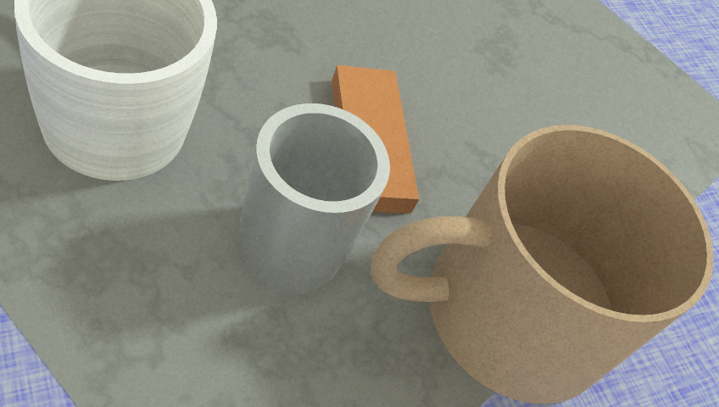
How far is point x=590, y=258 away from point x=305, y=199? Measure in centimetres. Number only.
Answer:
15
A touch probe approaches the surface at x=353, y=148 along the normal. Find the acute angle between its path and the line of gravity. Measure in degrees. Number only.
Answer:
89
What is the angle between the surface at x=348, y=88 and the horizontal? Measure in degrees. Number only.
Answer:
0
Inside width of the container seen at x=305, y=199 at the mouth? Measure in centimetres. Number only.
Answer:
4
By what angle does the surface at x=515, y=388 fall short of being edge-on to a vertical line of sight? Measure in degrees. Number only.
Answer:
0
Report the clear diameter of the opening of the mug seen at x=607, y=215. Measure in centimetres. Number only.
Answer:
8
